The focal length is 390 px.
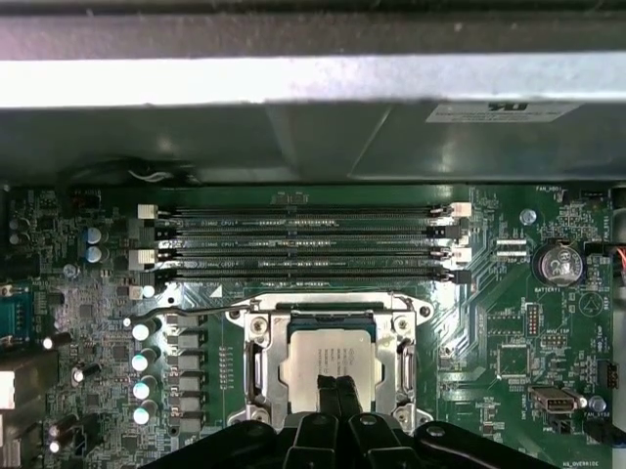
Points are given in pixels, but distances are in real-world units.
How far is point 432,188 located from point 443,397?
105 mm

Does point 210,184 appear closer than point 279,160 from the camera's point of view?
No

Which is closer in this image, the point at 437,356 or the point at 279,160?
the point at 279,160

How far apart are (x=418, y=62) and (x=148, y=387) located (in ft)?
0.628

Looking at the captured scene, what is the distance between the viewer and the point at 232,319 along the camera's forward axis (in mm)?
191

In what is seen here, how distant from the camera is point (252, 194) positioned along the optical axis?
0.628 ft

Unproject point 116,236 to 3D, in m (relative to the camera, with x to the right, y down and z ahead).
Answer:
(-0.098, -0.001, 0.192)

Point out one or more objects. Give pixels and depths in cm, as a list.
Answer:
- green board [500, 331]: 19.3 cm
- coin battery [560, 263]: 18.7 cm
- silver cpu cover [255, 363]: 18.8 cm

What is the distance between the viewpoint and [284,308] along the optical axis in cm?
19.0

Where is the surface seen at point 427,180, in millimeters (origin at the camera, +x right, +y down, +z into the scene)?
(56, -29, 188)

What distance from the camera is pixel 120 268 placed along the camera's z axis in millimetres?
192

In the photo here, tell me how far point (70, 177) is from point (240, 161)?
0.067 metres

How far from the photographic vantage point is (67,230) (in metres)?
0.192

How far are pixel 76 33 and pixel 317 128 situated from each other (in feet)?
0.216

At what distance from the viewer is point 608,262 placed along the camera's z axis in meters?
0.193

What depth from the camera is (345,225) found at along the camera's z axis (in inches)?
7.51

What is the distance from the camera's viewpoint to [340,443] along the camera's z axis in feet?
0.367

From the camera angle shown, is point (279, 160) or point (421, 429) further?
point (279, 160)
